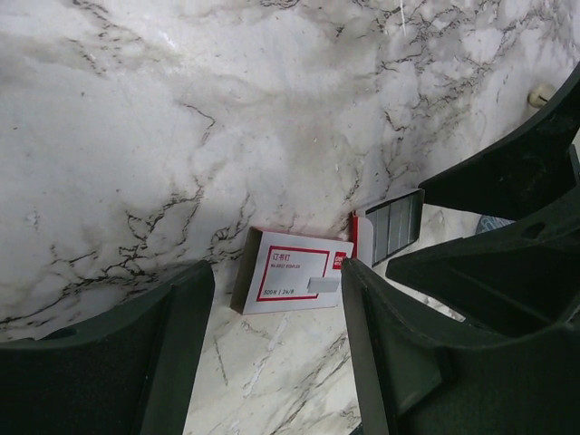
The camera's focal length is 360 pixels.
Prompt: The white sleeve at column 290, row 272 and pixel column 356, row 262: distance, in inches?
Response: 1.8

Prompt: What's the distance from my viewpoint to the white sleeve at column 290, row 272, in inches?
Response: 6.8

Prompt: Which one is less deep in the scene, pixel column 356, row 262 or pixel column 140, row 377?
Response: pixel column 140, row 377

